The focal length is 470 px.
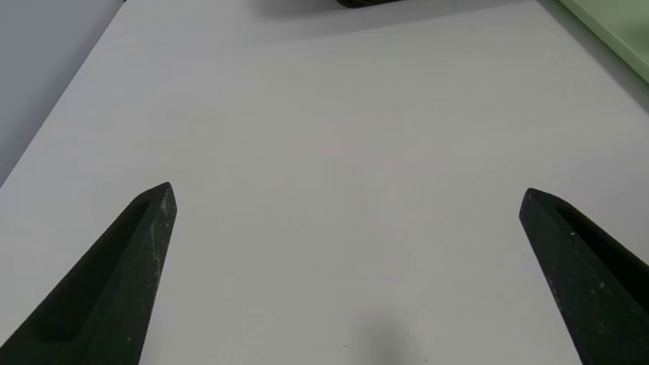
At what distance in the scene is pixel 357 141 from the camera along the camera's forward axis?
0.988 ft

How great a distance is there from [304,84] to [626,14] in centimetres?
24.9

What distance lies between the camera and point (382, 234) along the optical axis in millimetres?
239

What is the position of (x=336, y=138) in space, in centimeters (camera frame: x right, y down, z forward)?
(0.7, -2.8, 30.6)

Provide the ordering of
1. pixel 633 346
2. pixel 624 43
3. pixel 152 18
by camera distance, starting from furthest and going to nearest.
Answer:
pixel 152 18
pixel 624 43
pixel 633 346

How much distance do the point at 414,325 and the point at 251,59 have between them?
287 mm

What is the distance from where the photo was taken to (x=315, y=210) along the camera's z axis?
0.26m

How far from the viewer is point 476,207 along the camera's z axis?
0.799 feet

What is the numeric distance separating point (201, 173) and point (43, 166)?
0.427 feet

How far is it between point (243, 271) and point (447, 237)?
103 mm

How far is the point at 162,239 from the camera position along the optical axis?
0.366ft

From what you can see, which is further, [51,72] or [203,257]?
[51,72]

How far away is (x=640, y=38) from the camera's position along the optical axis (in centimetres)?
33.8

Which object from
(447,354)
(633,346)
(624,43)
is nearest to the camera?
(633,346)

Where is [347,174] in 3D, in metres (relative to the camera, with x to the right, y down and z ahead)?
(0.014, -0.004, 0.278)

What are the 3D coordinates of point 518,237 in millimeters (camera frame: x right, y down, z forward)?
(93, 27, 225)

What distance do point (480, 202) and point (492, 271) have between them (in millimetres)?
45

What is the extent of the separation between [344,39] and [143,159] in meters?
0.20

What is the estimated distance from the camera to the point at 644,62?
0.29 meters

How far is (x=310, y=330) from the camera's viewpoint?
20.3cm

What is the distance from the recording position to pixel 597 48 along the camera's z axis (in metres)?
0.34

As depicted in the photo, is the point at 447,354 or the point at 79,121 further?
the point at 79,121

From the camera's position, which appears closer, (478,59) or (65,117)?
(478,59)
